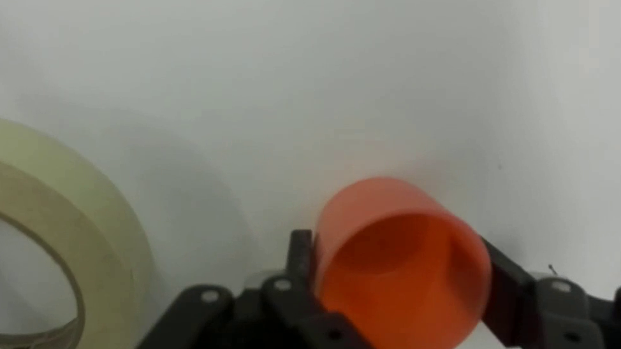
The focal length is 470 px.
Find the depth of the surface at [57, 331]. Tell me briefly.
18.5 centimeters from the camera.
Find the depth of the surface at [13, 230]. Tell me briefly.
16.9 centimeters from the camera.
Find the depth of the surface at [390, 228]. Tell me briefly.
17.7 centimeters from the camera.
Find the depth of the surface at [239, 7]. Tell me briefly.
14.7 centimeters from the camera.
